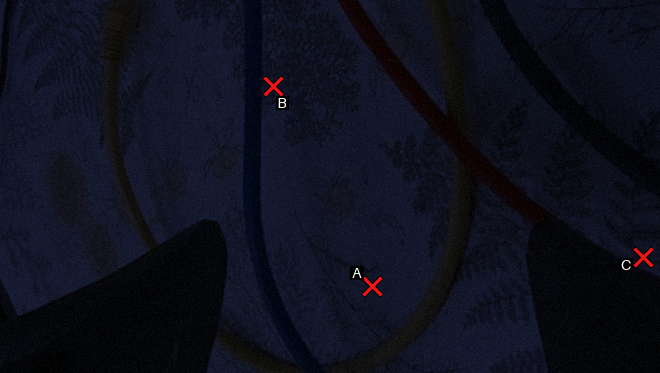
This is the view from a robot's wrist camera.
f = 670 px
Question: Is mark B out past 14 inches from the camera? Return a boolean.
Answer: false

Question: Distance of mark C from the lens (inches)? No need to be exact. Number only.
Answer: 7

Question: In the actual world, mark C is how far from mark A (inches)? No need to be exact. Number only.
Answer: 4

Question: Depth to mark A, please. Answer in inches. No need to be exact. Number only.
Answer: 9

